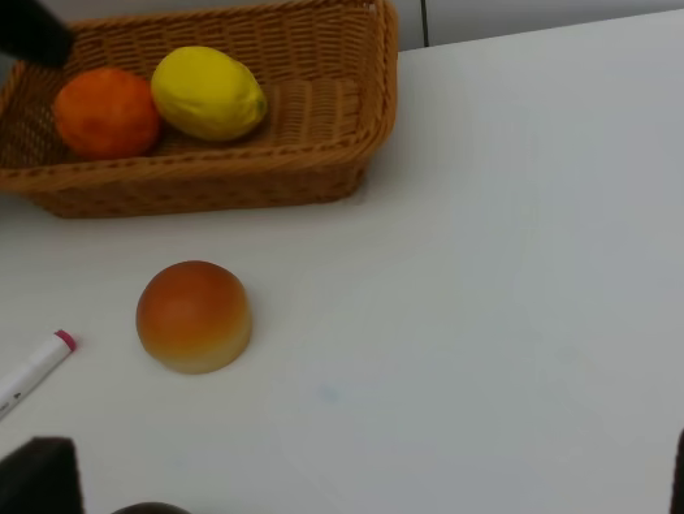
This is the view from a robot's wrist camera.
Of point [212, 241] and point [258, 394], which lies nearer to the camera? Tell me briefly.

That's point [258, 394].

